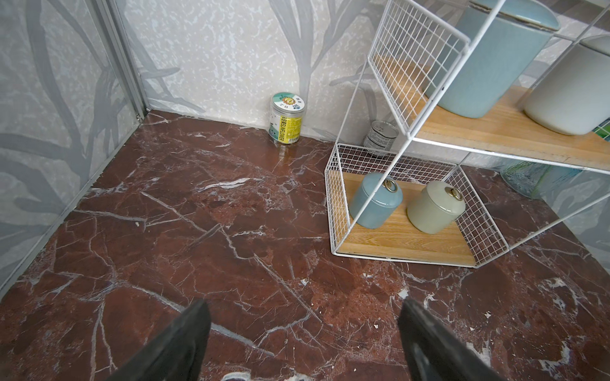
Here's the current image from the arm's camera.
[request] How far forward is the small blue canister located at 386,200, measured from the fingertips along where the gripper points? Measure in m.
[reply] 0.252m
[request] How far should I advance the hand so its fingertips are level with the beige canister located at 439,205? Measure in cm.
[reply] 27.1cm
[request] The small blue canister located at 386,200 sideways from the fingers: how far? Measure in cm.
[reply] Right 14.0cm
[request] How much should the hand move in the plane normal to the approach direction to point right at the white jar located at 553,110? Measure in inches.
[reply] Right 11.9in, then up 2.0in
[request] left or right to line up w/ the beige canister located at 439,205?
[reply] Right
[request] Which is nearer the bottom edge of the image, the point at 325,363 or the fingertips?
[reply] The point at 325,363
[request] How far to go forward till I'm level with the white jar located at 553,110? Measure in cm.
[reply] 20.8cm
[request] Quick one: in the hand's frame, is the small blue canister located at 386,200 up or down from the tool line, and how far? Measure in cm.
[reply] Down 9.1cm
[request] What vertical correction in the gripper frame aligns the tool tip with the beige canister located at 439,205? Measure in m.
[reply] Down 0.111m
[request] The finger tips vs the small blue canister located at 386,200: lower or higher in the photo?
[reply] Lower
